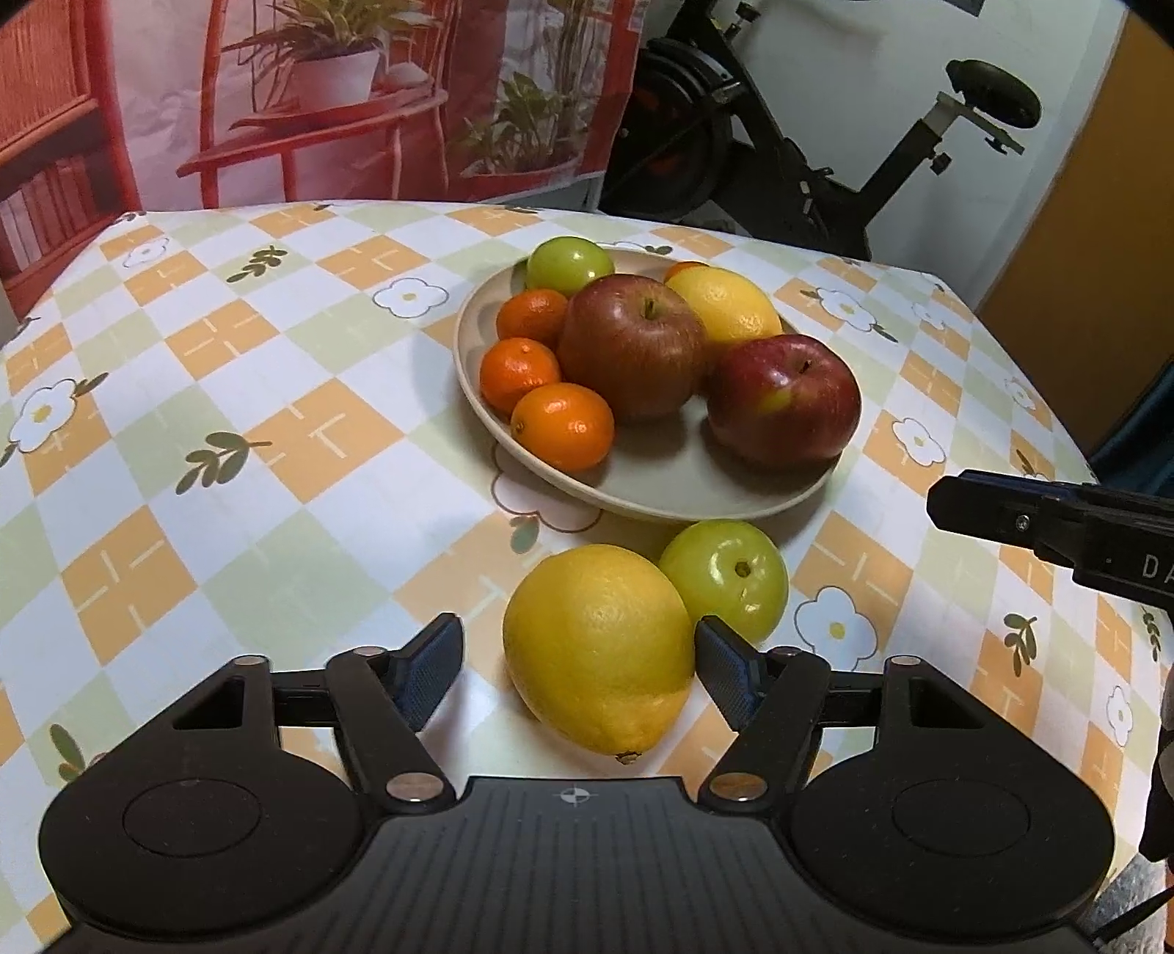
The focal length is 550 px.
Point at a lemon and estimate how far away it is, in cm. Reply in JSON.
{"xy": [596, 630], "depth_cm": 13.9}
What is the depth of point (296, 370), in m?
0.25
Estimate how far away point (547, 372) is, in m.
0.23
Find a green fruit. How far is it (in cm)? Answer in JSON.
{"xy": [727, 571], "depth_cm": 17.2}
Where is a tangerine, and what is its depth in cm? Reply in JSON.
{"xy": [564, 425], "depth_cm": 20.6}
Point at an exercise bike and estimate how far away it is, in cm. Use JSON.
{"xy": [679, 157], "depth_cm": 113.2}
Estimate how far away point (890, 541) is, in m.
0.25
